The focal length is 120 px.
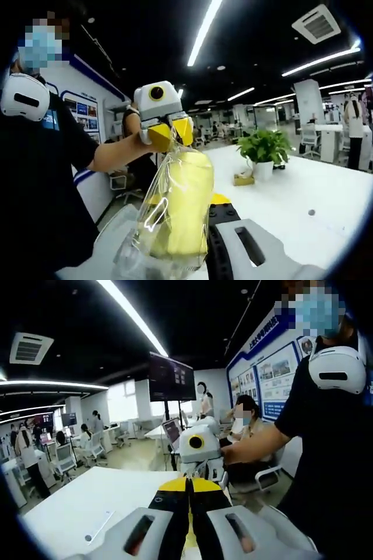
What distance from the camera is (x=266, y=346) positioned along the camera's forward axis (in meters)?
1.475

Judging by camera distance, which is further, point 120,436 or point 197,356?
point 120,436

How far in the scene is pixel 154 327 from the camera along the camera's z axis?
1.947 metres

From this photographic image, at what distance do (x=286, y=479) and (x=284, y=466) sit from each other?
9.94 inches

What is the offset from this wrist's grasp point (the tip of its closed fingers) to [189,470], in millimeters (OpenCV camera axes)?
(3, 42, 90)

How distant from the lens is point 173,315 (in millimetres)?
1642

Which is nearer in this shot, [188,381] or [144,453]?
[188,381]

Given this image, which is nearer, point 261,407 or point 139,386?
point 261,407

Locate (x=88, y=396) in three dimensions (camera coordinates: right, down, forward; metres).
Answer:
(-5.164, -1.221, 4.707)

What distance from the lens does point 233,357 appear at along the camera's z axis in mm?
3311

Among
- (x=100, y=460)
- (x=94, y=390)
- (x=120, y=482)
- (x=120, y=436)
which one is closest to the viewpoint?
(x=120, y=482)

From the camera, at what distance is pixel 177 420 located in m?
1.192

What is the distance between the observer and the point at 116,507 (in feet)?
1.419

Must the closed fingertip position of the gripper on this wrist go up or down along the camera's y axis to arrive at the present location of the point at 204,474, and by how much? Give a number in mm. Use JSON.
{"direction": "down", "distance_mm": 59}

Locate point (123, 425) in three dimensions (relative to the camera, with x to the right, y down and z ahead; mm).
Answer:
(-2521, 210, 4336)

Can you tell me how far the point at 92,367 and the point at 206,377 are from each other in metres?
4.177

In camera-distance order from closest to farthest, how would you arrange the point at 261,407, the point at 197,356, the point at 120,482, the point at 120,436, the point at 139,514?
the point at 139,514 → the point at 120,482 → the point at 261,407 → the point at 197,356 → the point at 120,436

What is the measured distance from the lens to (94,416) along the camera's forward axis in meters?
2.769

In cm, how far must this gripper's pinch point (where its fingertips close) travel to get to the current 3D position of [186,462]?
11.1

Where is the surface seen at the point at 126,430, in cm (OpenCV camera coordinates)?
(-239.7, 38.9, 435.1)

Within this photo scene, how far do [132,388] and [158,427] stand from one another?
2996mm

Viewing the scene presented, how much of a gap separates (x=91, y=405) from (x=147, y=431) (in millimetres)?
3395

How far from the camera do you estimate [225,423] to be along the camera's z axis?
13.149 ft

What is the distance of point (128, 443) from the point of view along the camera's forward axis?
14.019 ft

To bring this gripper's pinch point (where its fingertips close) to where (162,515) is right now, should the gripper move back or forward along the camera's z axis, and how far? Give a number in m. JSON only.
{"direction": "back", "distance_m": 0.075}

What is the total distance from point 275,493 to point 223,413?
11.371 ft

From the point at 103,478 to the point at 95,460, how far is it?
9.093 feet
